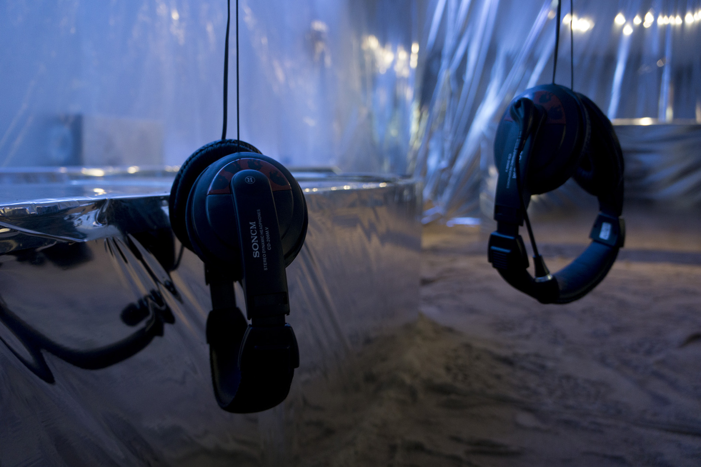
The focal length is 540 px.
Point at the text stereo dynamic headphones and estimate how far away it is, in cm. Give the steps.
Location: (247, 253)
Endpoints: (228, 139), (258, 410)
Apparent size = sqrt((258 - 228)^2 + (410 - 139)^2) = 273 px
Physical size: about 20.0 cm
Depth = focal length * physical size / apparent size = 540 * 20.0 / 273 = 39.6 cm
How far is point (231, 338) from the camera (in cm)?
49.1
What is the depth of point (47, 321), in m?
0.461
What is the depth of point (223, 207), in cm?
39.4
